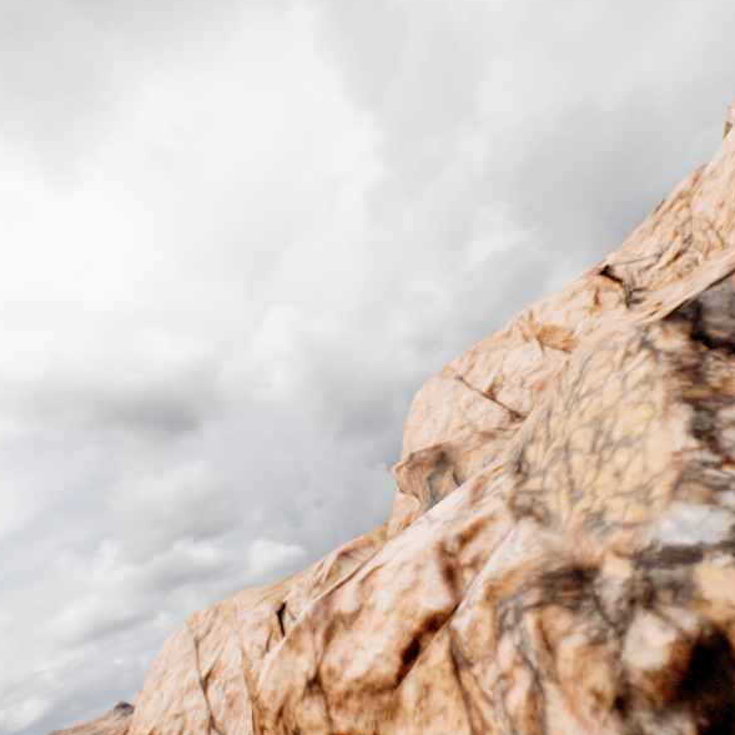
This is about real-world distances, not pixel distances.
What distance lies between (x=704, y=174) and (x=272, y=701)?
28633 millimetres

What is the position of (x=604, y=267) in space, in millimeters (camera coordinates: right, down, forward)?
(17646, -7374, 29940)

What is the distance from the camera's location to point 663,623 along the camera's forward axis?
7.22 m

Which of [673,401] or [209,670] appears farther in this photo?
[209,670]

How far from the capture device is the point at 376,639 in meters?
11.9

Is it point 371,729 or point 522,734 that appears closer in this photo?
point 522,734

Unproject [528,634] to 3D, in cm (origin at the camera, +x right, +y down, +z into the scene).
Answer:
(355, 589, 876)

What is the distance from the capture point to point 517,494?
12.5m

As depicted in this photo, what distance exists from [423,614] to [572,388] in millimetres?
8417

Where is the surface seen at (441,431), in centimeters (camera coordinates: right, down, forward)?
(689, 599, 3724)

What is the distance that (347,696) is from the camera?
1161cm

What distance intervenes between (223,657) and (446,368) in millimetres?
36023

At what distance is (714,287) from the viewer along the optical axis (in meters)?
10.7

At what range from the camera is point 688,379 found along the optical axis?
380 inches

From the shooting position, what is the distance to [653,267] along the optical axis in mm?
25875

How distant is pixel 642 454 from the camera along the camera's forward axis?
9.42 m

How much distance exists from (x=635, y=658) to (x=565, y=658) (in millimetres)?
1312

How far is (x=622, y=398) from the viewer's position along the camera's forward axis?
35.2 ft

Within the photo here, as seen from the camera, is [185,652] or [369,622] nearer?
[369,622]

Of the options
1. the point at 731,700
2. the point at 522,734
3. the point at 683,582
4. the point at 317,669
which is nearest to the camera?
the point at 731,700

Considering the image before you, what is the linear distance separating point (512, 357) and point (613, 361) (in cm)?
2457

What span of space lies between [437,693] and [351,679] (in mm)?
2960

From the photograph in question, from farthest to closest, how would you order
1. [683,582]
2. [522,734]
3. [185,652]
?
[185,652], [522,734], [683,582]
